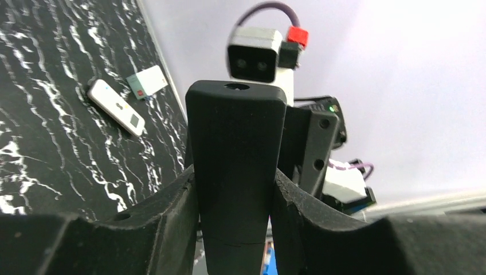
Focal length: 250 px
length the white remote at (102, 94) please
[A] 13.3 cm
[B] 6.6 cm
A
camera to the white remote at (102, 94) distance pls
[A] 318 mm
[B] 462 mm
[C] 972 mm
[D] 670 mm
B
